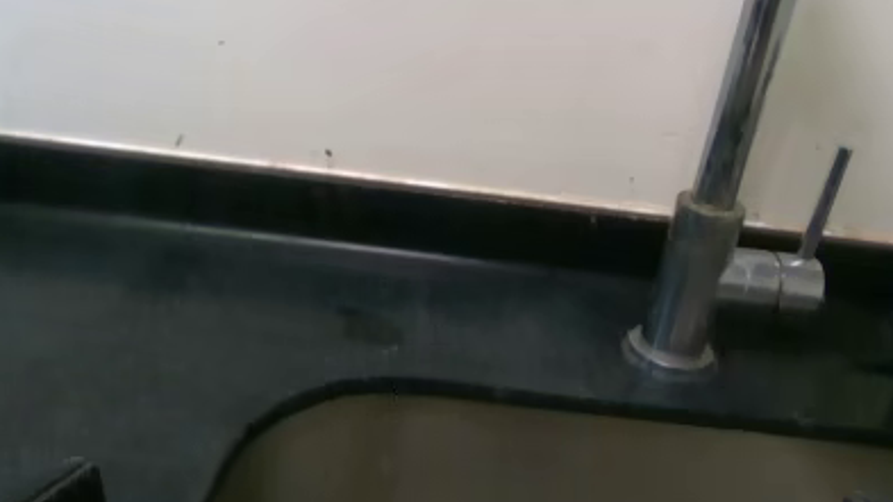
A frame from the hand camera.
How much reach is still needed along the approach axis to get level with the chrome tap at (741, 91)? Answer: Roughly 287mm.
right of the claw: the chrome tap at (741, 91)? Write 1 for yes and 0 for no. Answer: 1
